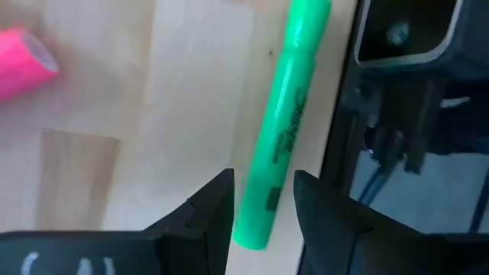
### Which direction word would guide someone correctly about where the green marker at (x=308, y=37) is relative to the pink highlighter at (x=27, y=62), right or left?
right

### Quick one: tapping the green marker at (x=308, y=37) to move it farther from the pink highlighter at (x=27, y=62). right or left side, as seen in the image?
left

